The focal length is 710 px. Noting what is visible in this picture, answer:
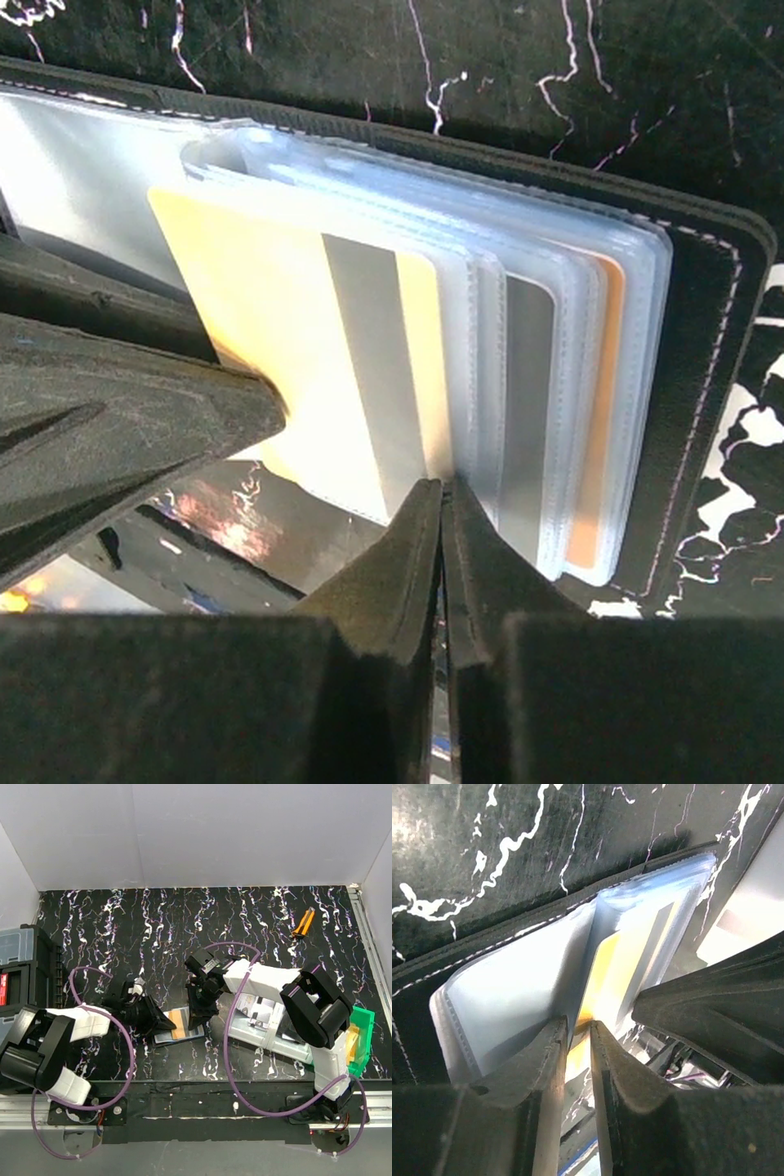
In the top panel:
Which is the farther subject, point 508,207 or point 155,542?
point 155,542

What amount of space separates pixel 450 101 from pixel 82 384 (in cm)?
8.3

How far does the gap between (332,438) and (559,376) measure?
0.206ft

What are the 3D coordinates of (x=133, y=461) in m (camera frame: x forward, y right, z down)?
(0.148, -0.052, 0.014)

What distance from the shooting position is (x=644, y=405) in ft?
0.37

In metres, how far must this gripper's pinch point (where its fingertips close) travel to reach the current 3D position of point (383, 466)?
0.01

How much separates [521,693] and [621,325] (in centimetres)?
7.5

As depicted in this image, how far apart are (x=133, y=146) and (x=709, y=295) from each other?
0.11m

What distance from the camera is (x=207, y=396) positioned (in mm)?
143

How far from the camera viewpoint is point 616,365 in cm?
10.4

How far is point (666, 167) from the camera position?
3.54 inches

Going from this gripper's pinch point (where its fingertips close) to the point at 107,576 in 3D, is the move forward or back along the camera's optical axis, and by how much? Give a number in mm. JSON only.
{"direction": "forward", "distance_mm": 287}

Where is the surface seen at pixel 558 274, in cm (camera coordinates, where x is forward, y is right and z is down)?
(9.2, 2.2, -1.6)

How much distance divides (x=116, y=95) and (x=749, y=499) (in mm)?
137

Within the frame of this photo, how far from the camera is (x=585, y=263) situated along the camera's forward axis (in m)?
0.09

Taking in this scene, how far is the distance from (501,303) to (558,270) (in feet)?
0.04

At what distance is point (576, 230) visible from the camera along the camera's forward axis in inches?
3.60

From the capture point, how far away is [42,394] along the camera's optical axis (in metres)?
0.13

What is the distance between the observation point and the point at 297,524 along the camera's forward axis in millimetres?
235

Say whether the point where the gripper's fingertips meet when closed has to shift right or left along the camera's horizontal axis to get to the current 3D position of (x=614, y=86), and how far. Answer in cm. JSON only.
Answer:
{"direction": "right", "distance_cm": 1.7}

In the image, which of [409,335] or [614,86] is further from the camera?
[409,335]

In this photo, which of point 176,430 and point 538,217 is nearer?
point 538,217

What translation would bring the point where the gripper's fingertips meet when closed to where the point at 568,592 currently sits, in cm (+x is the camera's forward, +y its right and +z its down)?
(2.8, 3.5, 3.0)

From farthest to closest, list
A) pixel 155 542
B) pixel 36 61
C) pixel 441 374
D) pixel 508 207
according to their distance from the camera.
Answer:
pixel 155 542, pixel 36 61, pixel 441 374, pixel 508 207

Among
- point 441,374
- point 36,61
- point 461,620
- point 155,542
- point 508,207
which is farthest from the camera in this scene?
point 155,542

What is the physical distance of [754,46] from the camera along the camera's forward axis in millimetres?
75

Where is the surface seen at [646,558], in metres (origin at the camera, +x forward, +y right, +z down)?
(0.149, 0.055, 0.036)
